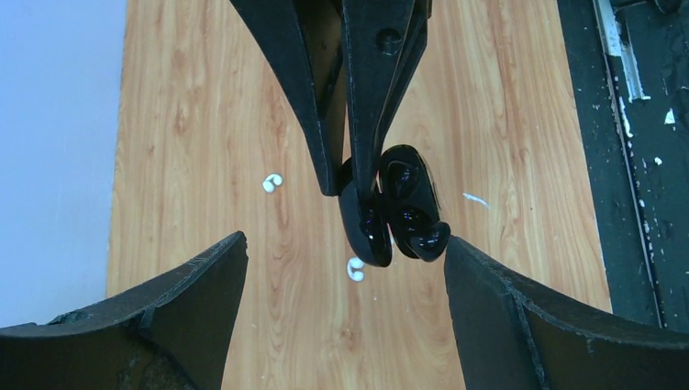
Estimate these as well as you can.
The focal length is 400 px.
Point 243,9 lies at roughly 12 cm from the camera.
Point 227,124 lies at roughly 60 cm from the camera.
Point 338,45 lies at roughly 16 cm from the camera.
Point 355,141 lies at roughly 15 cm from the camera.
